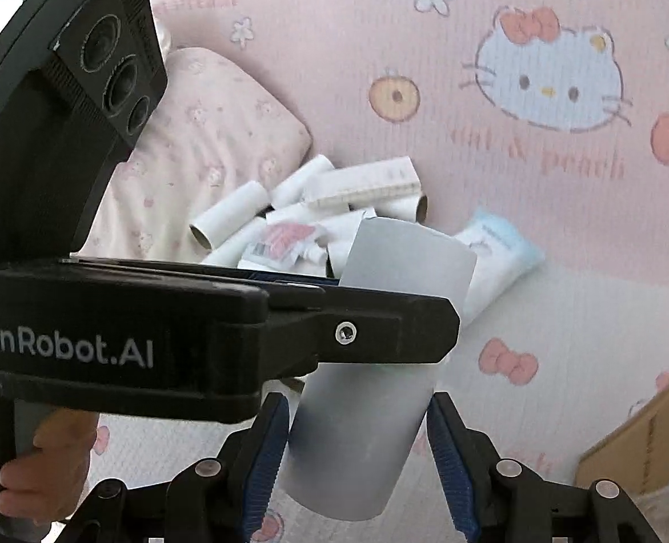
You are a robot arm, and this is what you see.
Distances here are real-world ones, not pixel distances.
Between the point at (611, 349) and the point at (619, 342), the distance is 1.4 cm.
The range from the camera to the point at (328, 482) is 9.6 cm.
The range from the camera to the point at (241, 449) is 8.3 cm.
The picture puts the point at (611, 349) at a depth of 25.4 cm.
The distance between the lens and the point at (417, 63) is 38.1 cm.
